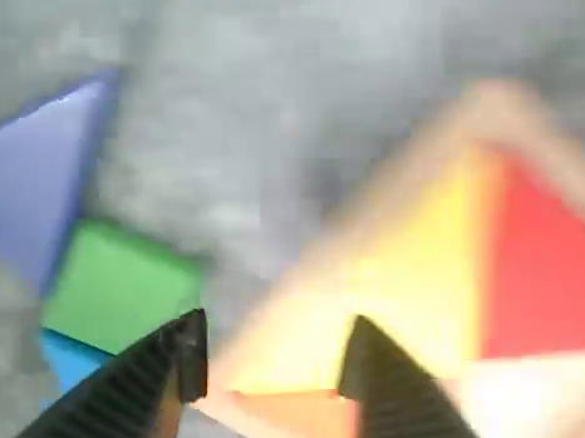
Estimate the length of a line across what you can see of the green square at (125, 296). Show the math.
True span ≈ 3.9 cm
Edges: (104, 352), (148, 240)
Apparent span = √((148 - 104)² + (352 - 240)²) = 120 px
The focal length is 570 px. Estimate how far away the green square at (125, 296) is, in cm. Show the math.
Depth = focal length × true span / apparent span = 570 × 3.9 / 120 = 18.5 cm
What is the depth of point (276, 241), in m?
0.172
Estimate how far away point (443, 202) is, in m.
0.157
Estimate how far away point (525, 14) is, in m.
0.142
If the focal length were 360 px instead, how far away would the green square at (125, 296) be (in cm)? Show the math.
Depth = focal length × true span / apparent span = 360 × 3.9 / 120 = 11.7 cm
